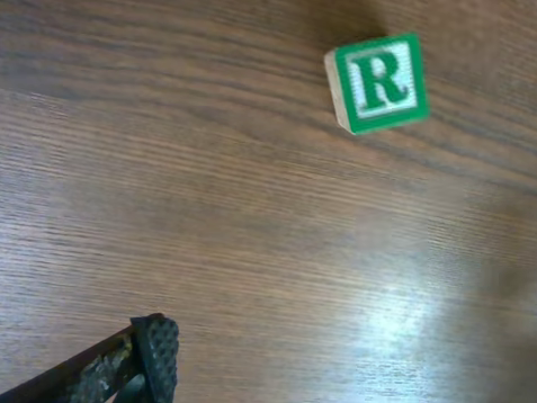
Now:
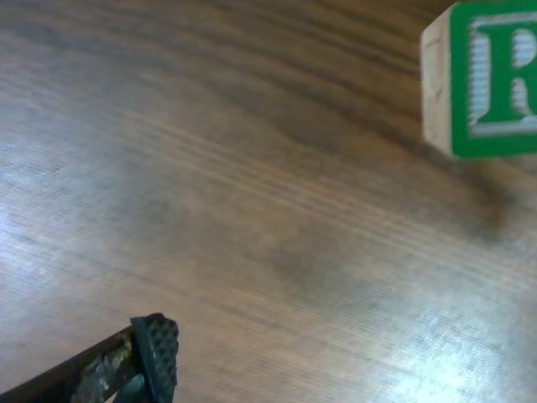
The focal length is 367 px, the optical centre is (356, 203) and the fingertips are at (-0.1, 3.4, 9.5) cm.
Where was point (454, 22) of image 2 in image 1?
[337, 58]
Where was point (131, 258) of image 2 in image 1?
[148, 241]
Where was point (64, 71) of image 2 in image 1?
[81, 116]
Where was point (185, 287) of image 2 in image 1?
[191, 255]
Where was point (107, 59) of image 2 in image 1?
[112, 102]
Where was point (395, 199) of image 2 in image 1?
[328, 167]
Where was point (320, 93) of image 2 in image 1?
[265, 105]
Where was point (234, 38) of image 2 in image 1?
[201, 76]
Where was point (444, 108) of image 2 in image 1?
[342, 105]
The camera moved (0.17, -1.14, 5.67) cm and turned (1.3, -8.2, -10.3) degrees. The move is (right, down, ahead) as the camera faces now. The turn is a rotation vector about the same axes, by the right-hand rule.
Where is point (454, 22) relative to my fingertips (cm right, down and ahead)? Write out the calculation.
In image 1: (337, 58)
Lens distortion: small
Without the rotation = (337, 58) rotated by (-1.3, 8.2, 10.3) degrees = (415, 70)
Shift in y = 70 - 22 = 48 px
Pixels from centre = 70 - 203 = -133 px
Depth = (focal length · move down - pixels from centre · move ahead) / shift = (367 · (-1.14) - (-133) · 5.67) / 48 = (-418.38 - (-754.11)) / 48 = 335.73 / 48 = 7.0 cm
Right of the camera = (x - centre x) · depth / focal length = (454 - 356) · 7.0 / 367 = 1.9 cm
Down from the camera = (y - centre y) · depth / focal length = (22 - 203) · 7.0 / 367 = -3.5 cm
Offset = (right, down, depth) - fingertips = (1.9, -3.5, 7.0) - (-0.1, 3.4, 9.5) = (2.0, -6.9, -2.5) cm
If I closed now, would that point be between the fingertips? no
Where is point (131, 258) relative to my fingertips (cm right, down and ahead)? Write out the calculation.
In image 1: (148, 241)
Lens distortion: small
Without the rotation = (148, 241) rotated by (-1.3, 8.2, 10.3) degrees = (208, 216)
Shift in x = 208 - 131 = 77 px
Pixels from centre = 208 - 356 = -148 px
Depth = (focal length · move right - pixels from centre · move ahead) / shift = (367 · 0.17 - (-148) · 5.67) / 77 = (62.39 - (-839.16)) / 77 = 901.55 / 77 = 11.7 cm
Right of the camera = (x - centre x) · depth / focal length = (131 - 356) · 11.7 / 367 = -7.2 cm
Down from the camera = (y - centre y) · depth / focal length = (258 - 203) · 11.7 / 367 = 1.8 cm
Offset = (right, down, depth) - fingertips = (-7.2, 1.8, 11.7) - (-0.1, 3.4, 9.5) = (-7.1, -1.6, 2.2) cm
If I closed now, would that point be between the fingertips? no
